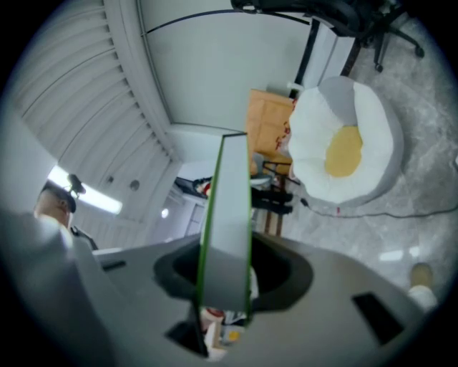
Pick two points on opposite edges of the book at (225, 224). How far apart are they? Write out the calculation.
Actual size ≈ 3.7 cm
Edge pixels: (205, 224), (250, 224)
Apparent size = 250 − 205 = 45 px
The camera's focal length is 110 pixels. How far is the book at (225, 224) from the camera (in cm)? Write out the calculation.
Depth = focal length × actual size / apparent size = 110 × 3.7 / 45 = 9.0 cm
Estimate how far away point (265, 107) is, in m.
1.155
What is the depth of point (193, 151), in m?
2.389
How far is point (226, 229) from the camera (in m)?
0.082
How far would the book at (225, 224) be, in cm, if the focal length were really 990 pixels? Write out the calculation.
Depth = focal length × actual size / apparent size = 990 × 3.7 / 45 = 81.4 cm
